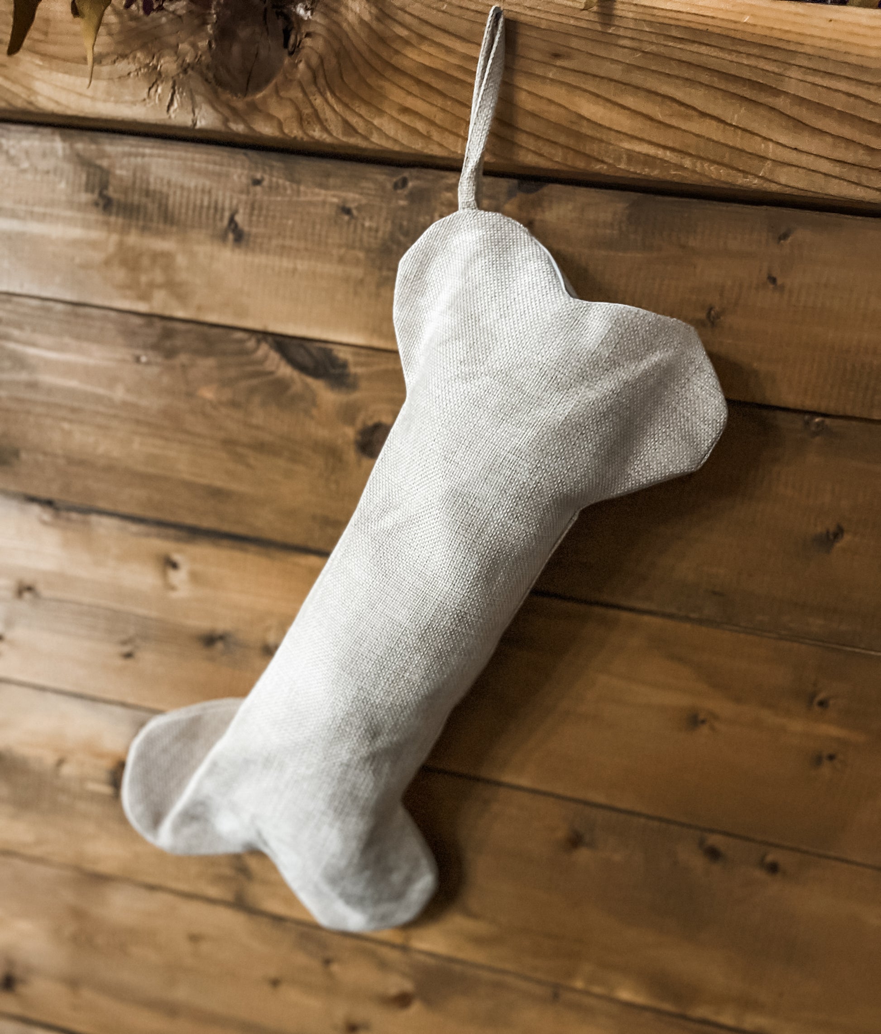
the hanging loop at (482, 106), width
About 0.5 inches.
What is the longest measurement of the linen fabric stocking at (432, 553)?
Somewhere around 18.2 inches.
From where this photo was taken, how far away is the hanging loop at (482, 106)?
Maybe 19.7 inches.
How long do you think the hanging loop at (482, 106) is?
Approximately 4.3 inches.
